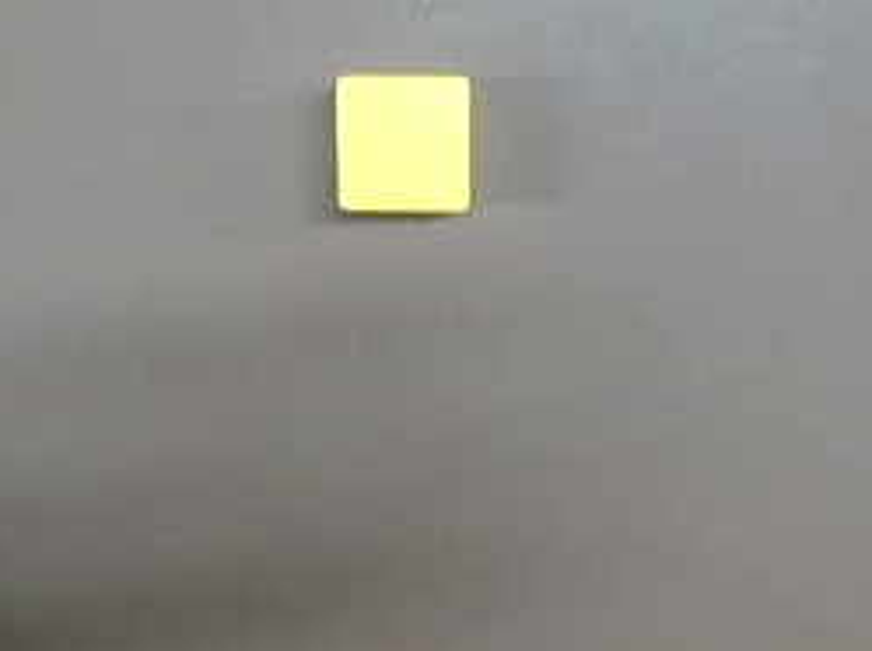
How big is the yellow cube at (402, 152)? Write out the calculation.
Physical span ≈ 5.2 cm
Opposite edges: (402, 75), (402, 211)
Span in pixels = 211 - 75 = 136 px
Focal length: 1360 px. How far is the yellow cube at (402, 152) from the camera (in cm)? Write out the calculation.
Distance = focal length * physical span / span in pixels = 1360 * 5.2 / 136 = 52.0 cm
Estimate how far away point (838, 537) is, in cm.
59.5
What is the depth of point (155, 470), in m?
0.585
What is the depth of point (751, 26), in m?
0.540
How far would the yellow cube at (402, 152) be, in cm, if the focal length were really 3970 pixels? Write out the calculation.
Distance = focal length * physical span / span in pixels = 3970 * 5.2 / 136 = 151.8 cm
